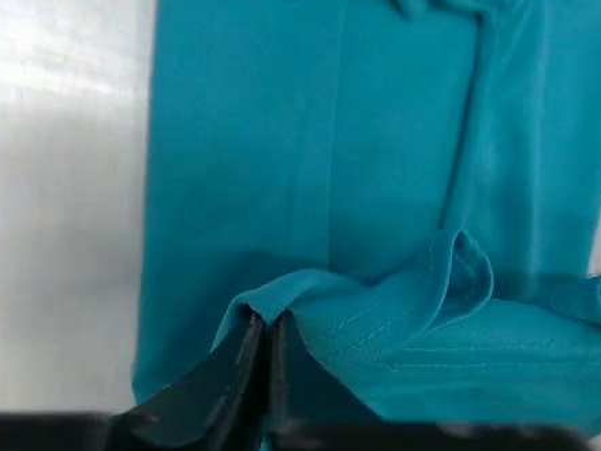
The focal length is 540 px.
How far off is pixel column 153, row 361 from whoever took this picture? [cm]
about 21.5 cm
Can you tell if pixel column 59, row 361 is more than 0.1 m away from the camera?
yes
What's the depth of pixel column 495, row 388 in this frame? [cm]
about 26.4 cm
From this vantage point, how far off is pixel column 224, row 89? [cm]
about 20.9 cm
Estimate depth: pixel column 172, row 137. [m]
about 0.206 m
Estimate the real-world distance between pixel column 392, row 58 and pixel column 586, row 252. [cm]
about 16.0 cm
